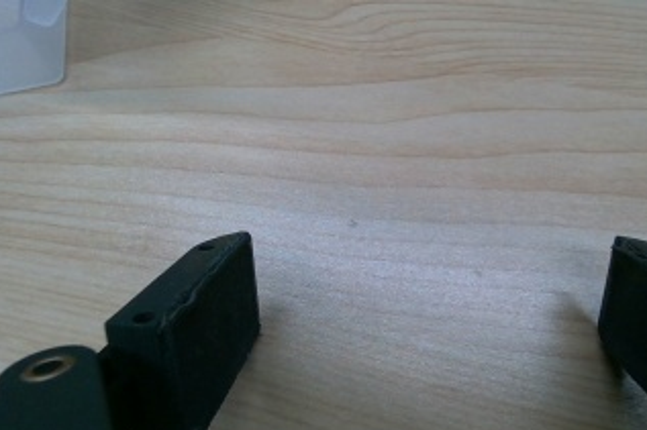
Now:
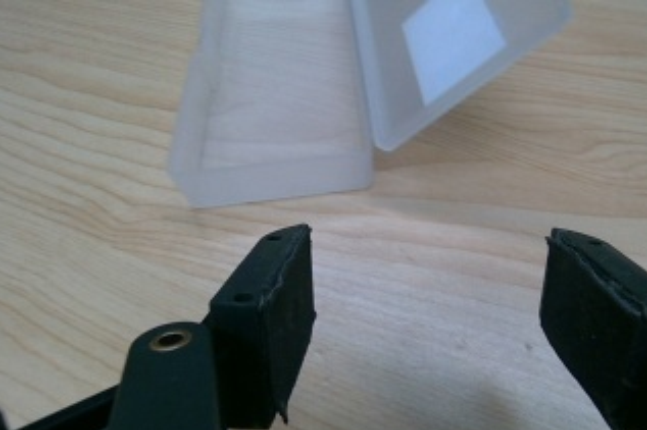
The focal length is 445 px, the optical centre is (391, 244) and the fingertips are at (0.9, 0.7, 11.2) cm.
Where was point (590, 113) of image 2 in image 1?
out of view
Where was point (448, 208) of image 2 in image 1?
[155, 96]
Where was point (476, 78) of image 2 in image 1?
out of view
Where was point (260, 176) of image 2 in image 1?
out of view
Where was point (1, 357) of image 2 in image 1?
out of view
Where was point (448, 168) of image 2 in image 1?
[164, 50]
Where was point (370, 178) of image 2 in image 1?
[62, 71]
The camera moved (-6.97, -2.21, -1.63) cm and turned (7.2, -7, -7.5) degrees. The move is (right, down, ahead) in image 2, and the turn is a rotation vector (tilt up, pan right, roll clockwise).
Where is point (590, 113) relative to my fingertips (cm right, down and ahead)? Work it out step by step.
In image 1: out of view, so can't triangulate
Depth ~ 19.0 cm
Right of the camera = (x - centre x) * depth / focal length = (590 - 391) * 19.0 / 445 = 8.5 cm
Down from the camera = (y - centre y) * depth / focal length = (113 - 244) * 19.0 / 445 = -5.6 cm
Offset = (right, down, depth) - fingertips = (8.5, -5.6, 19.0) - (0.9, 0.7, 11.2) = (7.6, -6.3, 7.8) cm
Would closing now pinch that exact spot? no
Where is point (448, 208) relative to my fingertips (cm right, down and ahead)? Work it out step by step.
In image 1: (155, 96)
Lens distortion: small
With the camera's turn undone = (155, 96) rotated by (-7.2, 7, 7.5) degrees = (243, 138)
Disparity in x = 243 - 448 = -205 px
Pixels from centre = 243 - 391 = -148 px
Depth = (focal length * move right - pixels from centre * move ahead) / disparity = (445 * (-6.97) - (-148) * (-1.63)) / (-205) = (-3101.65 - 241.24) / (-205) = -3342.89 / (-205) = 16.3 cm
Right of the camera = (x - centre x) * depth / focal length = (448 - 391) * 16.3 / 445 = 2.1 cm
Down from the camera = (y - centre y) * depth / focal length = (208 - 244) * 16.3 / 445 = -1.3 cm
Offset = (right, down, depth) - fingertips = (2.1, -1.3, 16.3) - (0.9, 0.7, 11.2) = (1.2, -2.0, 5.1) cm
Would closing now pinch that exact spot? no
